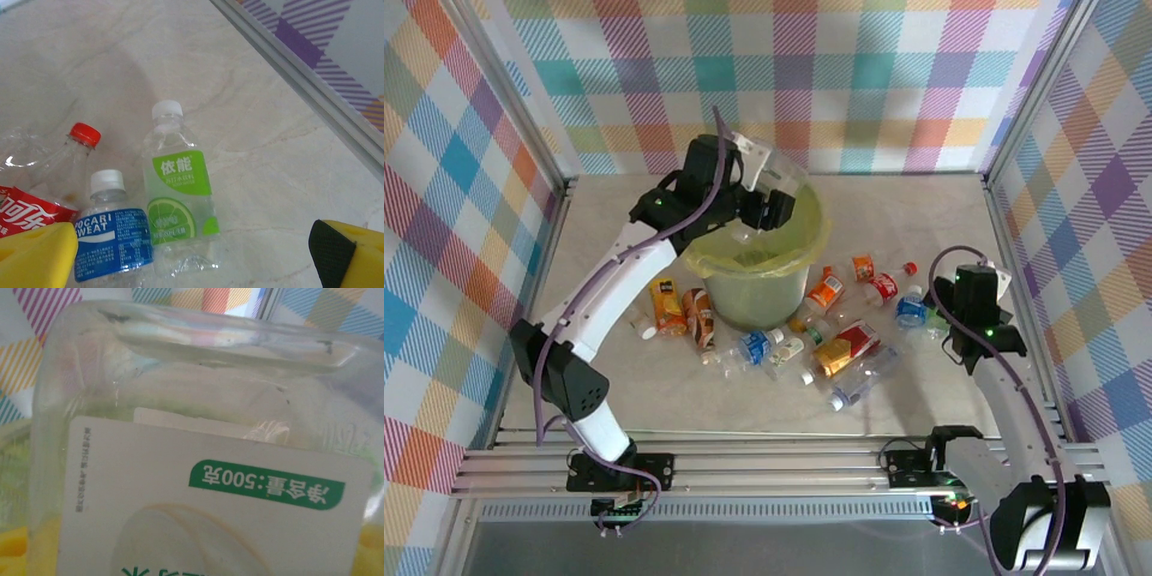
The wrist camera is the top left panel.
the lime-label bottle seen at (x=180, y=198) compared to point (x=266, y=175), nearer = lime-label bottle seen at (x=180, y=198)
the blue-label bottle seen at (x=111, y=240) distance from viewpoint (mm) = 181
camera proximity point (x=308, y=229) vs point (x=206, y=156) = point (x=308, y=229)
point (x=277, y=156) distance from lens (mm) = 254
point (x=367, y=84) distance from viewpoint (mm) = 282
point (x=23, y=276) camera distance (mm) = 65
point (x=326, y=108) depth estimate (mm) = 294
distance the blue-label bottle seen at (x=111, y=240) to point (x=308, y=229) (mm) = 179
